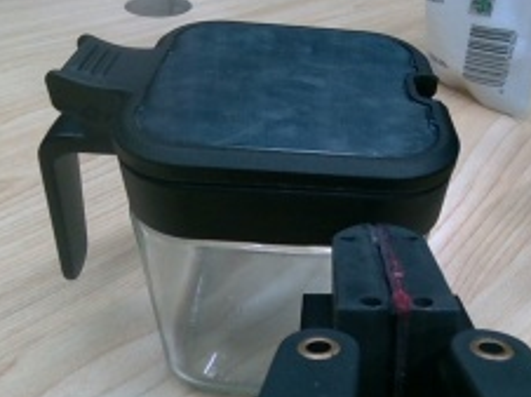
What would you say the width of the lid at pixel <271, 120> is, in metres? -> roughly 0.087 m
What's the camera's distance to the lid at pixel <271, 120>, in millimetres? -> Maybe 110 mm.
